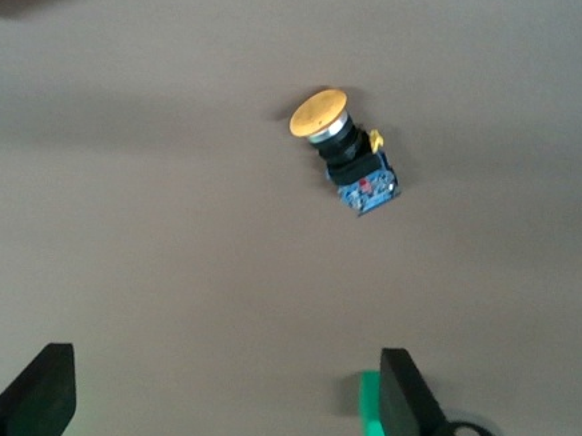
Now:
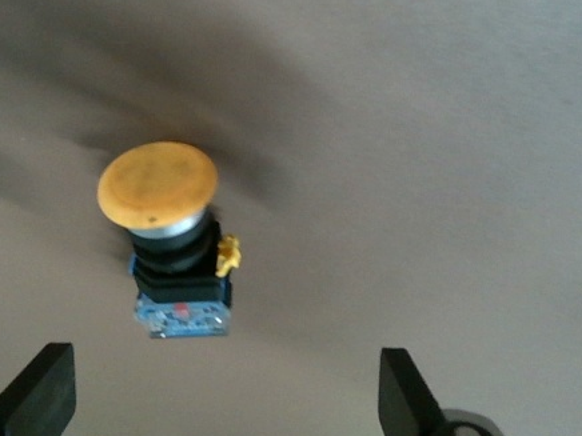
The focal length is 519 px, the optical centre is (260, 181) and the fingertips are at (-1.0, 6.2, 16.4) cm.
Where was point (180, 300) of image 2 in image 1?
[360, 176]
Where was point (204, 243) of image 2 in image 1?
[357, 132]
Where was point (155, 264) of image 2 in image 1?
[336, 158]
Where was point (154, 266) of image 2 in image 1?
[336, 159]
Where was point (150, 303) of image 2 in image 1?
[345, 187]
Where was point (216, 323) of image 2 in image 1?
[390, 186]
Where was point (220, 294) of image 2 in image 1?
[381, 161]
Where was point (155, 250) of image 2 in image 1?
[330, 146]
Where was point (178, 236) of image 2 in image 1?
[339, 132]
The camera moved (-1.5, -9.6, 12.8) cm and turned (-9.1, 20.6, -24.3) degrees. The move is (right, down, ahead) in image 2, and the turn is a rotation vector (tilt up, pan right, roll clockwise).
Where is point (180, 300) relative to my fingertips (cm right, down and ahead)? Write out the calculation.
In image 1: (360, 176)
Lens distortion: small
Without the rotation = (360, 176) rotated by (9.1, -20.6, 24.3) degrees = (187, 97)
Disparity in y = 97 - 300 = -203 px
Pixels from centre = 97 - 181 = -84 px
Depth = (focal length * move down - pixels from centre * move ahead) / disparity = (519 * (-9.6) - (-84) * 12.8) / (-203) = (-4982.4 - (-1075.2)) / (-203) = -3907.2 / (-203) = 19.2 cm
Right of the camera = (x - centre x) * depth / focal length = (180 - 260) * 19.2 / 519 = -3.0 cm
Down from the camera = (y - centre y) * depth / focal length = (300 - 181) * 19.2 / 519 = 4.4 cm
From the fingertips = (right, down, depth) - fingertips = (-3.0, 4.4, 19.2) - (-1.0, 6.2, 16.4) = (-2.0, -1.8, 2.8) cm
Between the fingers? no
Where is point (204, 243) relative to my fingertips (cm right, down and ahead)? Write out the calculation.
In image 1: (357, 132)
Lens distortion: small
Without the rotation = (357, 132) rotated by (9.1, -20.6, 24.3) degrees = (203, 55)
Disparity in y = 55 - 243 = -188 px
Pixels from centre = 55 - 181 = -126 px
Depth = (focal length * move down - pixels from centre * move ahead) / disparity = (519 * (-9.6) - (-126) * 12.8) / (-188) = (-4982.4 - (-1612.8)) / (-188) = -3369.6 / (-188) = 17.9 cm
Right of the camera = (x - centre x) * depth / focal length = (204 - 260) * 17.9 / 519 = -1.9 cm
Down from the camera = (y - centre y) * depth / focal length = (243 - 181) * 17.9 / 519 = 2.1 cm
From the fingertips = (right, down, depth) - fingertips = (-1.9, 2.1, 17.9) - (-1.0, 6.2, 16.4) = (-0.9, -4.1, 1.5) cm
Between the fingers? no
